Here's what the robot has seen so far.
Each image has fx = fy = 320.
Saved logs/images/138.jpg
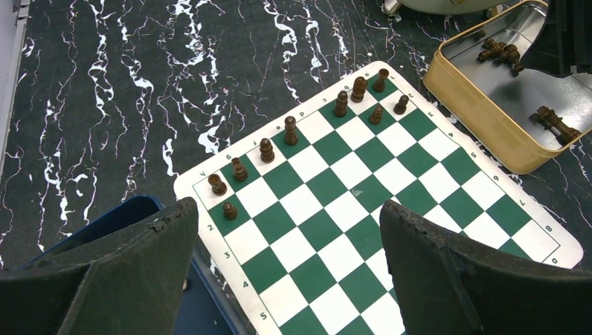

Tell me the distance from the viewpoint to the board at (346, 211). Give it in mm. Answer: The range from the camera to the board at (346, 211) is 365 mm.
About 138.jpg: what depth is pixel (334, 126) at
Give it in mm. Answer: Relative to the camera, pixel (334, 126) sits at a depth of 413 mm.
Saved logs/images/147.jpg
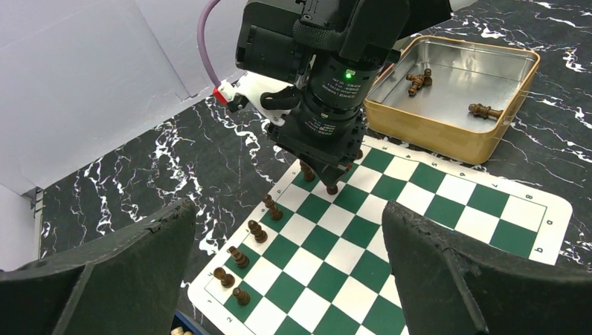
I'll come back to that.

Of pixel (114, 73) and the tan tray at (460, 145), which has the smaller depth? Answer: Depth-wise, of pixel (114, 73) and the tan tray at (460, 145), the nearer is the tan tray at (460, 145).
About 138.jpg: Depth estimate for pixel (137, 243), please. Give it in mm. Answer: By my estimate, pixel (137, 243) is 91 mm from the camera.
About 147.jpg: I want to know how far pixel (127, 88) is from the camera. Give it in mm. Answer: The estimated depth of pixel (127, 88) from the camera is 631 mm.
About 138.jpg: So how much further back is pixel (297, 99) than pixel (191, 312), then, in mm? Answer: Along the optical axis, pixel (297, 99) is offset behind pixel (191, 312) by 110 mm.
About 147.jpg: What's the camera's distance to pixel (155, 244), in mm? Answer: From the lens, pixel (155, 244) is about 104 mm away.
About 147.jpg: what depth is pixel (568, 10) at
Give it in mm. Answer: The camera is separated from pixel (568, 10) by 567 mm.
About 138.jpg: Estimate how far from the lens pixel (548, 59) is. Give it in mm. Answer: Pixel (548, 59) appears at a camera distance of 372 mm.
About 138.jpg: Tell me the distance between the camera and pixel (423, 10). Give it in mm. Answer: Pixel (423, 10) lies at roughly 467 mm from the camera.
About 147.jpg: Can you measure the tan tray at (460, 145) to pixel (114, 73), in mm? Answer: The vector from the tan tray at (460, 145) to pixel (114, 73) has a length of 608 mm.
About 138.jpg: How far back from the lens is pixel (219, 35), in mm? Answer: The camera is separated from pixel (219, 35) by 483 mm.
